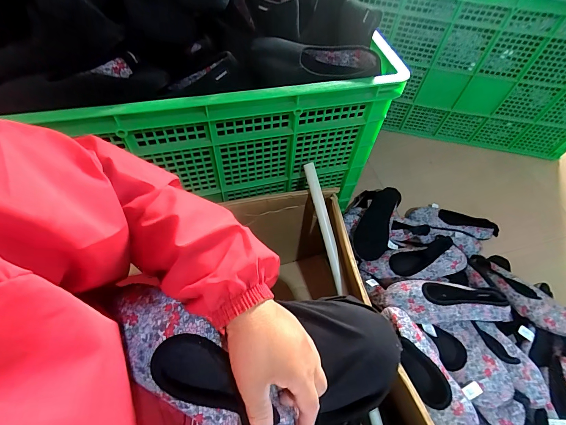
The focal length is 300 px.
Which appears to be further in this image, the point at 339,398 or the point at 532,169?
the point at 532,169

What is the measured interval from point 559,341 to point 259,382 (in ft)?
2.73

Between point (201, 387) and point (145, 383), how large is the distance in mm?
58

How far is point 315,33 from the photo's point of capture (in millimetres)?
658

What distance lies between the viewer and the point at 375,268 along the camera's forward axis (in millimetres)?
783

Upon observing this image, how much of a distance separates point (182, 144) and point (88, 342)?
0.41 meters

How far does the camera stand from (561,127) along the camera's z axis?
1139mm

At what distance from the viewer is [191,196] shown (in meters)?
0.36

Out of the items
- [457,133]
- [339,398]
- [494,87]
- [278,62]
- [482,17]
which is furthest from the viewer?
[457,133]

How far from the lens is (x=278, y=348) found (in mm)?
268

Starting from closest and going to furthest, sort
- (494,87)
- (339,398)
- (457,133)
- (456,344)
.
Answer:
1. (339,398)
2. (456,344)
3. (494,87)
4. (457,133)

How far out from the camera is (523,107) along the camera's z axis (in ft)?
3.60

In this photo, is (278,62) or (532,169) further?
(532,169)

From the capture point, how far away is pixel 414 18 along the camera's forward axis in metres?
0.94

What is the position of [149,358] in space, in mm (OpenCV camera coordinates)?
(-136, 149, 311)

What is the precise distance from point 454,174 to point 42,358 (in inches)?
50.99

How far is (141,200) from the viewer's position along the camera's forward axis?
1.045 feet

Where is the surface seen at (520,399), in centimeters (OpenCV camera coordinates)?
(44.9, 35.3, 57.5)

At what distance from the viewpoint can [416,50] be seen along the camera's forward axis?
1000 millimetres

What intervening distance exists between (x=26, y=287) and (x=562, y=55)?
1386 mm

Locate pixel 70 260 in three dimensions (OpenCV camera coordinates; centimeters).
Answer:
(-16.1, 3.7, 23.0)

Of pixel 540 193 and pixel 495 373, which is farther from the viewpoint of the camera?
pixel 540 193

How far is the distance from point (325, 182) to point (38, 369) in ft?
2.18
